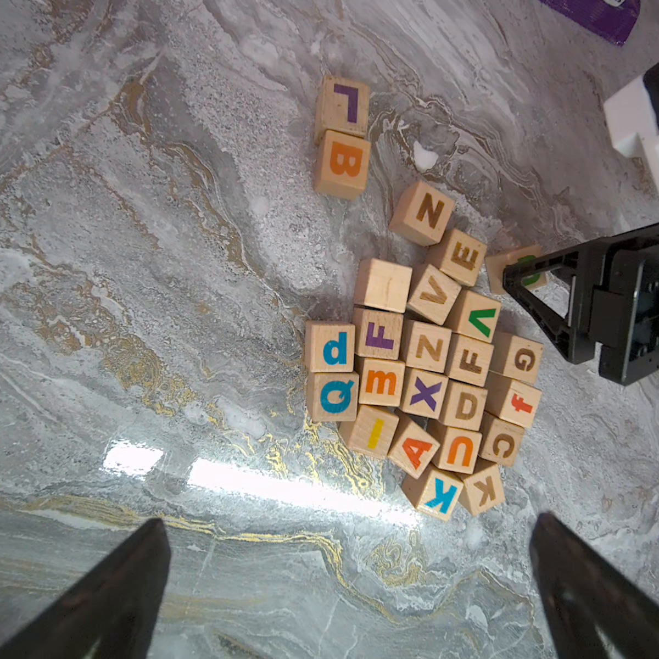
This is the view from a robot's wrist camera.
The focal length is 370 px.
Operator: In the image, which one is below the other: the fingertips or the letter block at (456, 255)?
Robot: the fingertips
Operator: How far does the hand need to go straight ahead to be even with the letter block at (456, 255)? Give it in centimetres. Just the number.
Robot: 18.6
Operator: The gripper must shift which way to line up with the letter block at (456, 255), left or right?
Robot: right
